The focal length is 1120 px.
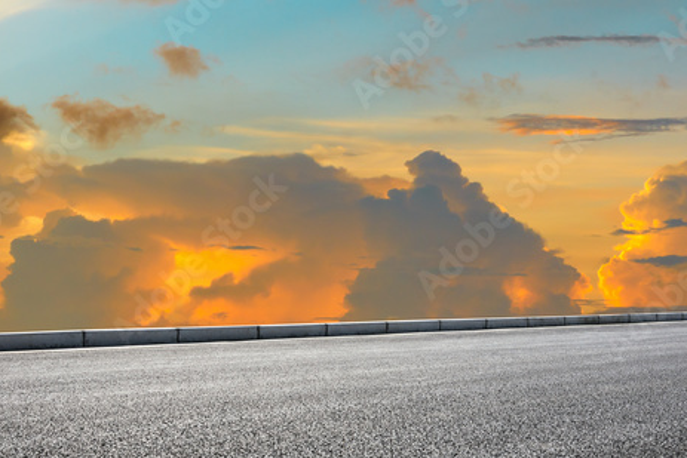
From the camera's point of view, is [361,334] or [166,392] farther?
[361,334]

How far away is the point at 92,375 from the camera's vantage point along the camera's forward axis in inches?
545

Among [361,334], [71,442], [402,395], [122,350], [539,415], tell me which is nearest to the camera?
[71,442]

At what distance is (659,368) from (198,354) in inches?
287

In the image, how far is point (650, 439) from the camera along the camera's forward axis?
809 cm

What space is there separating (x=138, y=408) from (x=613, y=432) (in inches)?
167

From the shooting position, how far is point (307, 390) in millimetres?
11786

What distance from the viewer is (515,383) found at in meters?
12.6

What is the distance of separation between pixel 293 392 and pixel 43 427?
3392 mm

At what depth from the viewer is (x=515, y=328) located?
3006 cm

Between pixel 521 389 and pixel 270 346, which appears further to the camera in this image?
pixel 270 346

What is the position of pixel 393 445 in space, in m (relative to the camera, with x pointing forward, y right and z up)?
(7.76, 0.35, -1.51)

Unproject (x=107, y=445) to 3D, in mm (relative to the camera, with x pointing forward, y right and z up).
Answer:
(7770, -1646, -1516)

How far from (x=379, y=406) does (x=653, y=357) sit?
8.29 metres

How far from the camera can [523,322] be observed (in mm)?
31067

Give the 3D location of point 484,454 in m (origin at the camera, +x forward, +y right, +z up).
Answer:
(7.34, 0.93, -1.49)

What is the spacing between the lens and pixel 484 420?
30.1ft

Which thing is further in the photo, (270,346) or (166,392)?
(270,346)

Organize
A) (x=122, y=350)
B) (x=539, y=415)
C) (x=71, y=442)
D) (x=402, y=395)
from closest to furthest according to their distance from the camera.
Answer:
(x=71, y=442)
(x=539, y=415)
(x=402, y=395)
(x=122, y=350)

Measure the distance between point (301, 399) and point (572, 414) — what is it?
2683 millimetres

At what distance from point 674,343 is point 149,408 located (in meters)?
14.5

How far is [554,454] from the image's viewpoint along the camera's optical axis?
24.1ft

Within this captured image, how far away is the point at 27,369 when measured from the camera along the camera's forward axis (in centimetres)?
1495
